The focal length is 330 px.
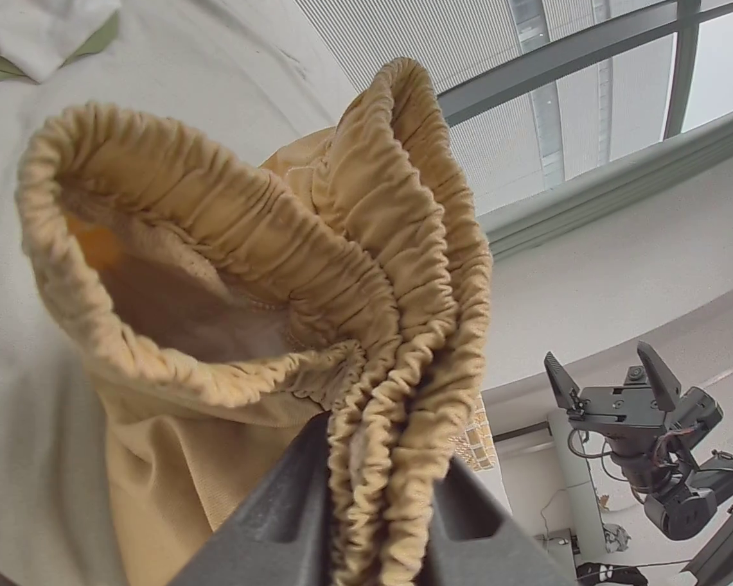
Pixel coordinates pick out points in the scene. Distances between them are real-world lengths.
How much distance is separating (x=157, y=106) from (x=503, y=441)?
8.397 ft

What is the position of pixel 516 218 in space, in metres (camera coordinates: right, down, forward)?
(0.825, -0.390, 1.693)

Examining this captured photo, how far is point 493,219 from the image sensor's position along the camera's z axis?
174.1cm

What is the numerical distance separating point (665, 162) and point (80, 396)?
7.795 feet

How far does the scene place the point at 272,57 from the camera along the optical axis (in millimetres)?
453

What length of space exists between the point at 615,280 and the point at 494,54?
4.673 feet

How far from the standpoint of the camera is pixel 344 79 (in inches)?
35.46

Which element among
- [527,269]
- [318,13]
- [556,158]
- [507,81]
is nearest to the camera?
[318,13]

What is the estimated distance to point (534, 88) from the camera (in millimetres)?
1120

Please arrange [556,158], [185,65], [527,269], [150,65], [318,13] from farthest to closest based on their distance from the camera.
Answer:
[527,269] > [556,158] > [318,13] > [185,65] > [150,65]

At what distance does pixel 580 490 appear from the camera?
1752 millimetres

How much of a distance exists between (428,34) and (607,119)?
1.074 meters

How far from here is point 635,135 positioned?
4.716ft

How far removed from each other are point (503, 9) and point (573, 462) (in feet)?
8.028

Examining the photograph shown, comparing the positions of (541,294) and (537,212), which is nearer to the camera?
(537,212)

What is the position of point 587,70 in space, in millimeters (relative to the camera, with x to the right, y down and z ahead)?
(994, -942, 1095)

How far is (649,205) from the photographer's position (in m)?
1.641

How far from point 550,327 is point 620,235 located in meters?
0.709

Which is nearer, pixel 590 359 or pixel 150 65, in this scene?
pixel 150 65

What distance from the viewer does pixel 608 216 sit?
1756mm

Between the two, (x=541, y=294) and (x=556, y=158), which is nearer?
(x=556, y=158)

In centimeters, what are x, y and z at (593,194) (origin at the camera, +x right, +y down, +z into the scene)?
(127.7, -51.5, 158.8)

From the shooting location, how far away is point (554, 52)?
1.042 metres
